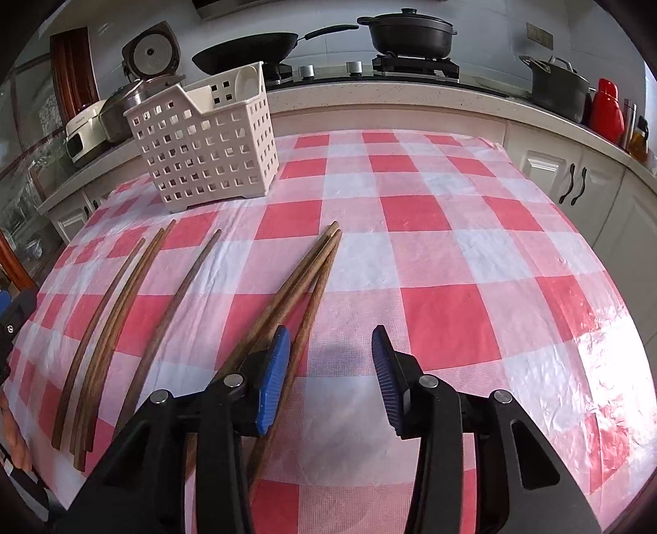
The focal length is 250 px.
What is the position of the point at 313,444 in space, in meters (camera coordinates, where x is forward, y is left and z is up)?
(0.103, 0.008, -0.084)

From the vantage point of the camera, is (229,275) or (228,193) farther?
(228,193)

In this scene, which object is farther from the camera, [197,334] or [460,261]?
[460,261]

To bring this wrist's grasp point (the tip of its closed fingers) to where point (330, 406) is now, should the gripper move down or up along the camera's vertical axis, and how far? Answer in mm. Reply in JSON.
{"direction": "down", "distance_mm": 32}

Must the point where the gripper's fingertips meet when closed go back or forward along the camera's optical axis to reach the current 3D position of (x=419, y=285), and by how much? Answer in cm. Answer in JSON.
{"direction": "forward", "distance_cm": 3.4}

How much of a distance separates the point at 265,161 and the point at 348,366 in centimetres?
22.9

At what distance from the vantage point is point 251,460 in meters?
0.095

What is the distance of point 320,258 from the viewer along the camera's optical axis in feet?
0.603

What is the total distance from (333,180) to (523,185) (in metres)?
0.257

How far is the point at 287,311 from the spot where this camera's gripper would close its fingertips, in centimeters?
4.2

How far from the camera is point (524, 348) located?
0.119 metres

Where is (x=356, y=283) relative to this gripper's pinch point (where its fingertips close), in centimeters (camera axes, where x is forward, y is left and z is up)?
(4.1, -1.6, 2.9)

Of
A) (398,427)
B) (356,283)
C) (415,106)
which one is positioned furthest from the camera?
(415,106)

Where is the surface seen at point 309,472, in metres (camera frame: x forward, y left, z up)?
(0.093, 0.010, -0.095)

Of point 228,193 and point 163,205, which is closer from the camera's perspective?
point 228,193

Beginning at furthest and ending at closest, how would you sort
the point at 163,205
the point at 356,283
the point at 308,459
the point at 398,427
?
the point at 163,205
the point at 356,283
the point at 308,459
the point at 398,427

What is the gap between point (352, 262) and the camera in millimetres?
184

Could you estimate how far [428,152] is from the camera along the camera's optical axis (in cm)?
32.7

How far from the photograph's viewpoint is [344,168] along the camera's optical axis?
0.980 feet

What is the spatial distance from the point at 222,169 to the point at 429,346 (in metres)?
0.254

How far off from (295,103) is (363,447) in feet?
1.538

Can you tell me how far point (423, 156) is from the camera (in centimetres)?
31.5

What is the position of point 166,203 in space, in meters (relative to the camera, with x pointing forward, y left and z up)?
(0.266, 0.207, 0.086)

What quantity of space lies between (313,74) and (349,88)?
0.143 meters

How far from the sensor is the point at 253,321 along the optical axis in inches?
6.17

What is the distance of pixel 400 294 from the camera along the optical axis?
16.0 cm

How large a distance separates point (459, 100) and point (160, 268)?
1.712ft
